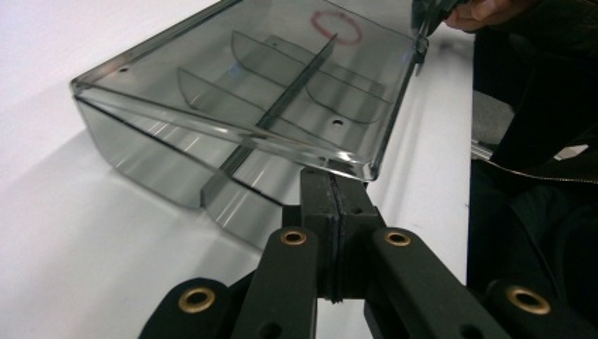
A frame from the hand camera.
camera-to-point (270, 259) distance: 6.4cm
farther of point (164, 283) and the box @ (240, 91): the box @ (240, 91)
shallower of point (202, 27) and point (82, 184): point (82, 184)
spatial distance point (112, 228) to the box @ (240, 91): 11.5cm
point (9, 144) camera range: 15.4cm
